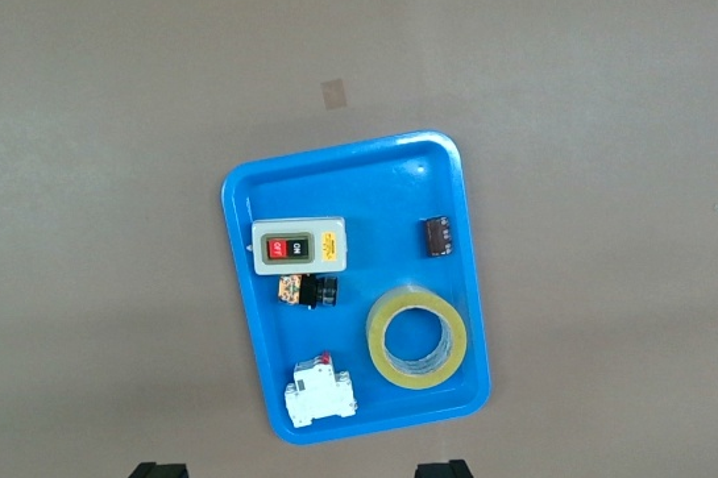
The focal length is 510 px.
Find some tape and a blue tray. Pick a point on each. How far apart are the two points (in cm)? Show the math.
Tape: pixel (423, 373), depth ≈ 58.7 cm
Blue tray: pixel (385, 185), depth ≈ 58.3 cm
Difference in the image plane ≈ 22.0 cm
Depth difference = 58.7 − 58.3 = 0.4 cm
Straight-line distance = √(difference in the image plane² + depth difference²) = √(22.0² + 0.4²) = 22.0 cm
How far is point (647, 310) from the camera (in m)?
0.619
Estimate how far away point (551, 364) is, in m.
0.631
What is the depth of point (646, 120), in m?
0.576
